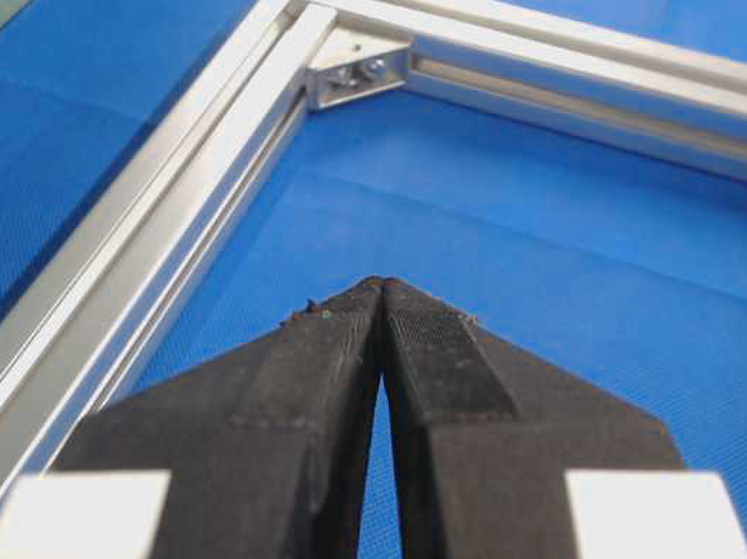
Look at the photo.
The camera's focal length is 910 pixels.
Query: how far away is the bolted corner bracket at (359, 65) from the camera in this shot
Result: Estimated at 12.9 in.
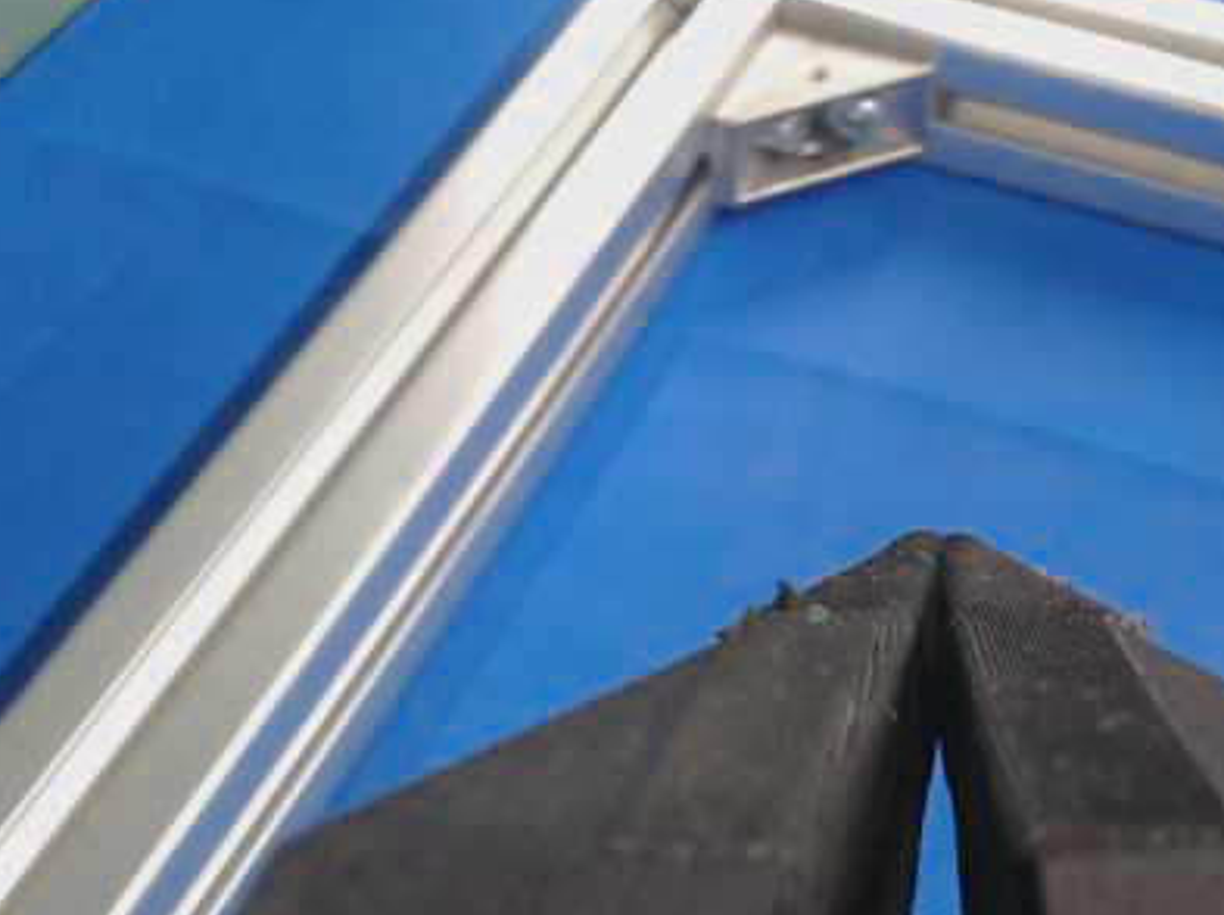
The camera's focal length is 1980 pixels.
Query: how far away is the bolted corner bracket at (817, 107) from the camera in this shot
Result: Estimated at 13.2 in.
